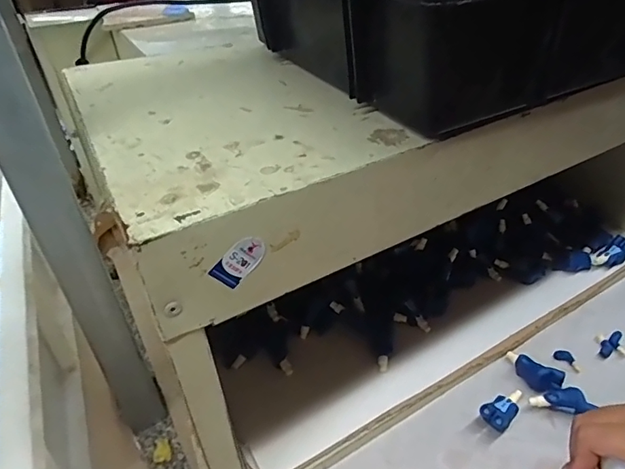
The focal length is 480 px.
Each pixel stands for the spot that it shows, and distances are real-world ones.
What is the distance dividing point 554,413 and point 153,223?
392mm

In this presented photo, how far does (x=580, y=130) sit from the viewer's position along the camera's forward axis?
358 millimetres

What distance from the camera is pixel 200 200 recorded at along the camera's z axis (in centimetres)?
25.3

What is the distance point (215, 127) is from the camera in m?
0.32

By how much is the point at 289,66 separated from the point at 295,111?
0.346 feet

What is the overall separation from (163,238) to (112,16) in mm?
465

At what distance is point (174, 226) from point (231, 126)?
10.6 cm

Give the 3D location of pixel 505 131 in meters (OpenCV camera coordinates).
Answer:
(0.132, -0.071, 0.315)

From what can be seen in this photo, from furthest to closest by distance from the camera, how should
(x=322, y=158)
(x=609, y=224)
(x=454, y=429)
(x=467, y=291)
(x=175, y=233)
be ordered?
(x=609, y=224) → (x=467, y=291) → (x=454, y=429) → (x=322, y=158) → (x=175, y=233)

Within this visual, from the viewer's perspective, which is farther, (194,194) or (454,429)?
(454,429)

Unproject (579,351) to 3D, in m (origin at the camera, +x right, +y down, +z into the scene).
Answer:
(0.275, 0.120, 0.484)

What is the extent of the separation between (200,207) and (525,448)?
1.161ft

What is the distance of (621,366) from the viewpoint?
1.539ft

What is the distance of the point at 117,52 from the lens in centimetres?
64.0

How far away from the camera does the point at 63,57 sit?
0.62m

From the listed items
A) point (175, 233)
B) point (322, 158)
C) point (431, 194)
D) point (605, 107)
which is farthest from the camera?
point (605, 107)

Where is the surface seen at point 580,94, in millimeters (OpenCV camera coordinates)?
(195, -102, 328)

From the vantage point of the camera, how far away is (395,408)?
1.461ft

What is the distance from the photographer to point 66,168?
0.32 metres

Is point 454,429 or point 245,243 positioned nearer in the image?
point 245,243

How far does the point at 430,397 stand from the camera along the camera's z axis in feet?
1.49

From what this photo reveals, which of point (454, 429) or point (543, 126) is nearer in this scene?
point (543, 126)

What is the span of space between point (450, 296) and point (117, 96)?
38.4cm
